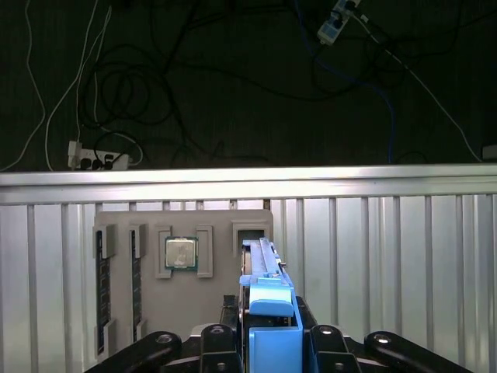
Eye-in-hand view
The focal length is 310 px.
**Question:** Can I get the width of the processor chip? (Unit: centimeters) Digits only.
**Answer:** 3.7

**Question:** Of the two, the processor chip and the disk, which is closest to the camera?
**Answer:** disk

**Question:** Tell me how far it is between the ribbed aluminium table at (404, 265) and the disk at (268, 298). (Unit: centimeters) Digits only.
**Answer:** 32.0

